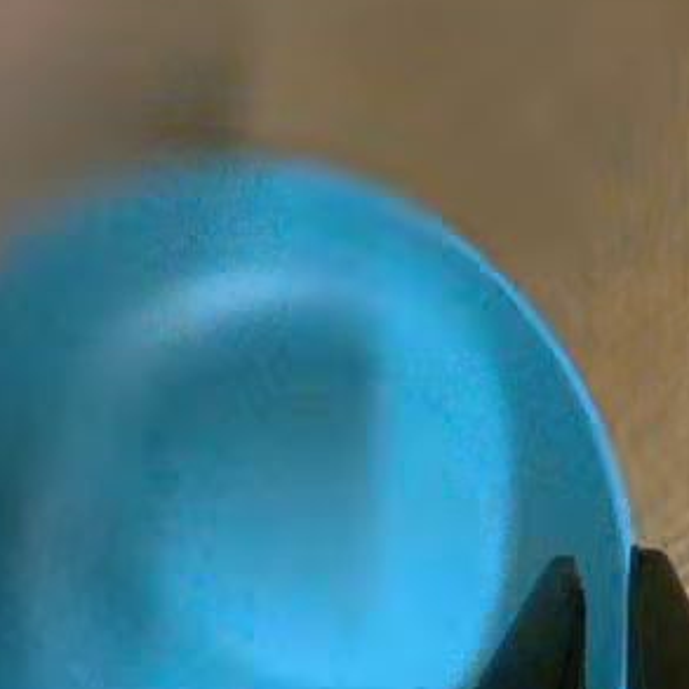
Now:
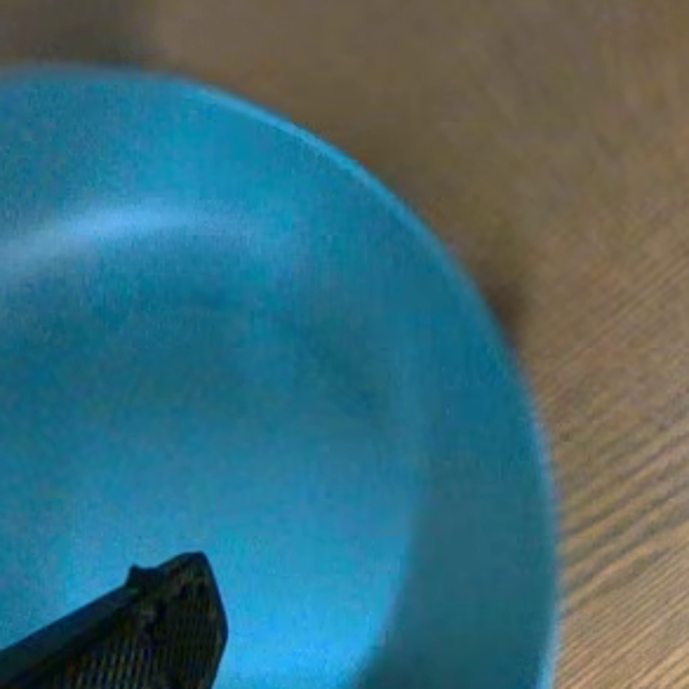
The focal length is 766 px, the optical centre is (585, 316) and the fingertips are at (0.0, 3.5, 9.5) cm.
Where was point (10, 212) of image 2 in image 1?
[159, 283]
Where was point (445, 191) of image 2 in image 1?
[524, 244]
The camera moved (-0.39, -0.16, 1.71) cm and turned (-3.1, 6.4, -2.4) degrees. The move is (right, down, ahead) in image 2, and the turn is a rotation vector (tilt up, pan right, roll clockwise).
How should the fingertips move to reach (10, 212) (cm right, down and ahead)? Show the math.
Match in image 1: (159, 283)
Lens distortion: small, but the shift is too small to rely on once the turn is undone
Estimated depth ≈ 19.0 cm
Right of the camera ≈ -14.5 cm
Down from the camera ≈ -2.6 cm
From the fingertips = (right, down, depth) - fingertips = (-14.5, -2.6, 19.0) - (0.0, 3.5, 9.5) = (-14.5, -6.1, 9.5) cm
Between the fingers? no
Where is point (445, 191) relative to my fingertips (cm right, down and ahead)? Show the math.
Match in image 1: (524, 244)
Lens distortion: small
Corrected for the turn = (524, 244) rotated by (3.1, -6.4, 2.4) degrees = (440, 196)
Shift in x = 440 - 445 = -5 px, too small to triangulate
Estimated depth ≈ 20.0 cm
Right of the camera = (x - centre x) * depth / focal length = (445 - 585) * 20.0 / 766 = -3.7 cm
Down from the camera = (y - centre y) * depth / focal length = (191 - 316) * 20.0 / 766 = -3.3 cm
From the fingertips = (right, down, depth) - fingertips = (-3.7, -3.3, 20.0) - (0.0, 3.5, 9.5) = (-3.7, -6.8, 10.5) cm
Between the fingers? no
